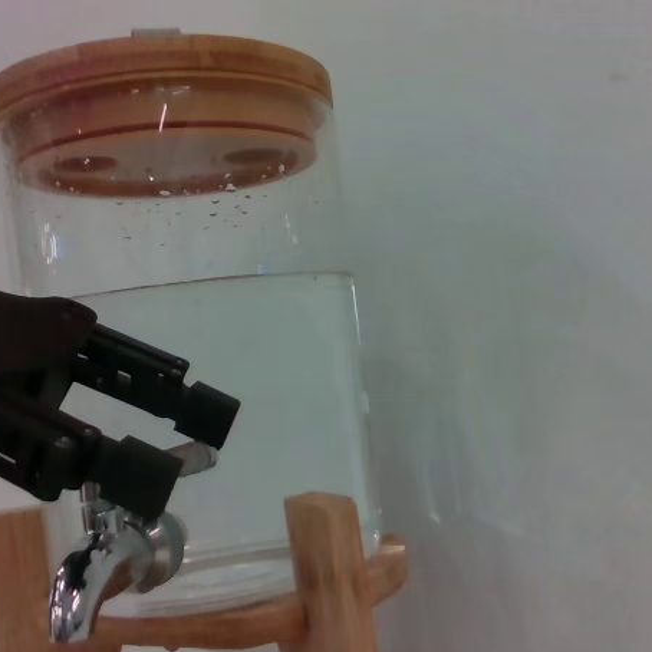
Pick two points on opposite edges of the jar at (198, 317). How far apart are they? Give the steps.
Real size ≈ 22.2 cm
Edges: (144, 36), (254, 600)
Size in pixels = √((254 − 144)² + (600 − 36)²) = 575 px
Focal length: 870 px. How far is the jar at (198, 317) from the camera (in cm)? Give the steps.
Distance = focal length × real size ÷ size in pixels = 870 × 22.2 ÷ 575 = 33.6 cm
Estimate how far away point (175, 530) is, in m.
0.34
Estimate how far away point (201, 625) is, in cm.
33.8
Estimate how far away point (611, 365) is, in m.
0.43
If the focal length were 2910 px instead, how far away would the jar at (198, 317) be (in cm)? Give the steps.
Distance = focal length × real size ÷ size in pixels = 2910 × 22.2 ÷ 575 = 112.4 cm
